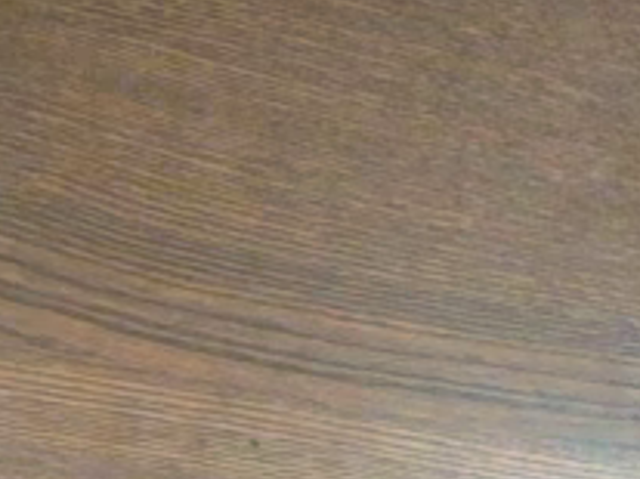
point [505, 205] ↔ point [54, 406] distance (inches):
6.2
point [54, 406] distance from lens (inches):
12.2
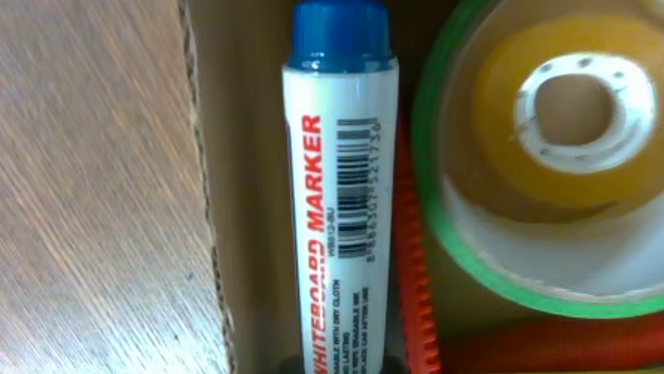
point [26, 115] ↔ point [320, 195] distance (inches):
6.1
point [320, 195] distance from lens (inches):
2.8
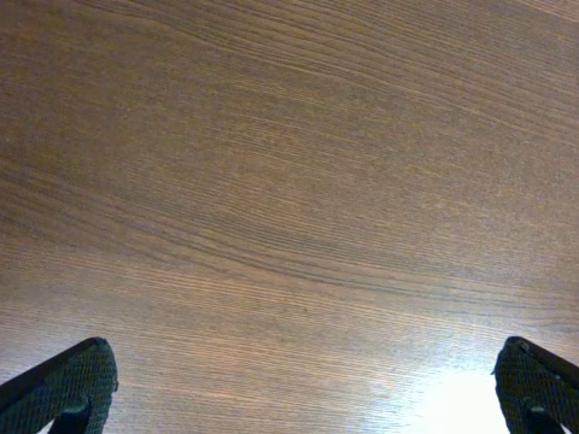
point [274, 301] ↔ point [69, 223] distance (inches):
6.5
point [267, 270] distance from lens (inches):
12.5
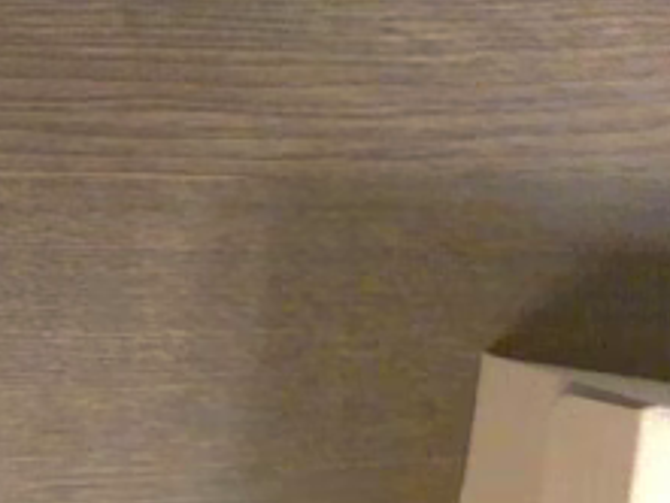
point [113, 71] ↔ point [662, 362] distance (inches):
8.4
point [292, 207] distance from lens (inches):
13.6
